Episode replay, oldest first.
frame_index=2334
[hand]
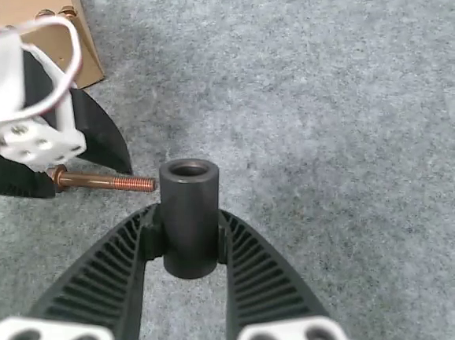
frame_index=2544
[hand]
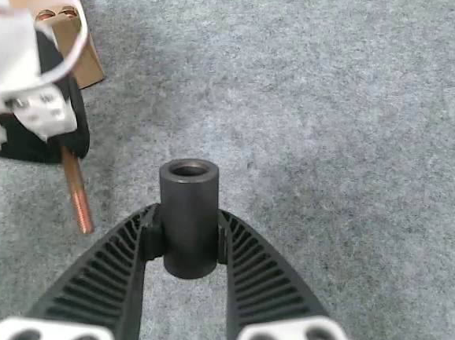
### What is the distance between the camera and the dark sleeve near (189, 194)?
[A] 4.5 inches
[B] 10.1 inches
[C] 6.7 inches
[A]

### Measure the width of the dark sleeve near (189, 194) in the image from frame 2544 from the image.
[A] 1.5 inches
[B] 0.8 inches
[B]

